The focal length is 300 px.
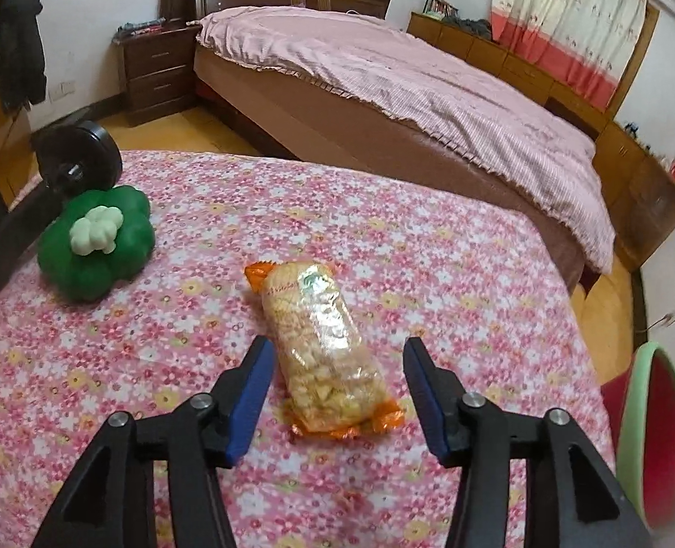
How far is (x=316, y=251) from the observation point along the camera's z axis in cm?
19.7

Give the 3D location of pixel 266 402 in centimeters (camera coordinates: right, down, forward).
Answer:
(-3.4, 6.2, 13.3)

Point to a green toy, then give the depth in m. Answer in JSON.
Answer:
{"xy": [97, 246], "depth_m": 0.127}

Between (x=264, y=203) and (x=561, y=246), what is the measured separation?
0.655 m

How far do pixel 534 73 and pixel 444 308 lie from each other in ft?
9.990

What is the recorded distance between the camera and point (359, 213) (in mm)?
231

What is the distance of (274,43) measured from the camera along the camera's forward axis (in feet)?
3.004

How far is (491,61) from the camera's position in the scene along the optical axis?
6.784 ft

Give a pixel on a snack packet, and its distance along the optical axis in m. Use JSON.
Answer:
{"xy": [319, 346], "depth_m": 0.136}

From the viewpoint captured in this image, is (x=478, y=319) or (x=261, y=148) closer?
(x=478, y=319)

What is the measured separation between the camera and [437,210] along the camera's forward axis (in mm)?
255

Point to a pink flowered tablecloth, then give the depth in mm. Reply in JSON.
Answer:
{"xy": [444, 275], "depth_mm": 209}

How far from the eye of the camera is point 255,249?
188mm

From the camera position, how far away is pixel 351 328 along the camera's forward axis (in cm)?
14.6

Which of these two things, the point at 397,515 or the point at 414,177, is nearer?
the point at 397,515

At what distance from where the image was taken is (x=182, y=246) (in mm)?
178

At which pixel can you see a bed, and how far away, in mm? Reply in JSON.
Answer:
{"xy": [395, 75], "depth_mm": 780}

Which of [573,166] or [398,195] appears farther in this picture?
[573,166]

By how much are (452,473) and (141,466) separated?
0.140m

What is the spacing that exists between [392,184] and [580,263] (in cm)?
59.5

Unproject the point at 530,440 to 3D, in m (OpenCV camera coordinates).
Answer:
(0.054, 0.048, 0.062)
